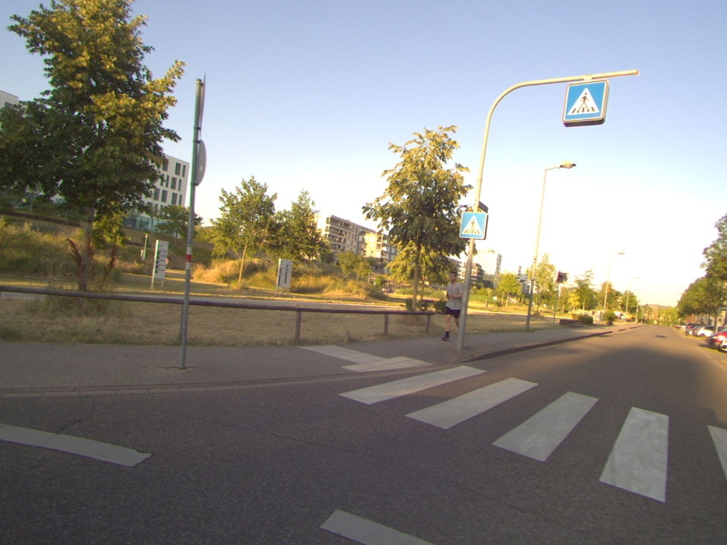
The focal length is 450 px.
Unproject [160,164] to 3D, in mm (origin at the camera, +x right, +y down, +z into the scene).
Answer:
(-4178, -2136, 9527)

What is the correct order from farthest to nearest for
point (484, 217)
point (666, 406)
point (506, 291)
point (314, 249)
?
point (506, 291) > point (314, 249) > point (484, 217) > point (666, 406)

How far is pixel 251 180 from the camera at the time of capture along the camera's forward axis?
1083 inches

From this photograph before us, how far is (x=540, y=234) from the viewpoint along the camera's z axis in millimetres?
19935

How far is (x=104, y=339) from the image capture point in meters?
7.56

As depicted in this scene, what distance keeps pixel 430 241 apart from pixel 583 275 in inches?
2387

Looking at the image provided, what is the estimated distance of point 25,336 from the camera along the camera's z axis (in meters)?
7.14

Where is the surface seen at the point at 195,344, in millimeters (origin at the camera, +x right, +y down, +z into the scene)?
(-2955, 1232, 8044)

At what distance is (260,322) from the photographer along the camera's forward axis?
1288cm

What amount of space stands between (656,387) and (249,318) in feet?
35.1

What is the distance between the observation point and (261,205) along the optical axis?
27457mm

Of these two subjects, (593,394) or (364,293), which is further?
(364,293)

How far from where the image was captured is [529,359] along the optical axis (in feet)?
37.6

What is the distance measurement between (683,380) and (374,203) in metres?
10.1

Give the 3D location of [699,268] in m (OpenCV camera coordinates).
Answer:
(25.19, -0.28, 32.49)

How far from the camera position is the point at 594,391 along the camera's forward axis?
8.22m

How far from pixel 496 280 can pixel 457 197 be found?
61.2m

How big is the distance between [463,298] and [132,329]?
25.3 feet

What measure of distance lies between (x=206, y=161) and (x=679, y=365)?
17188mm

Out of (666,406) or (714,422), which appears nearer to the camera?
(714,422)

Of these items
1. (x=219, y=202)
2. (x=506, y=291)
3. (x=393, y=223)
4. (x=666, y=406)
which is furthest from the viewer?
(x=506, y=291)

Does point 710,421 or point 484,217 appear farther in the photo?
point 484,217

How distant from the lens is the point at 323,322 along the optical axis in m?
14.0
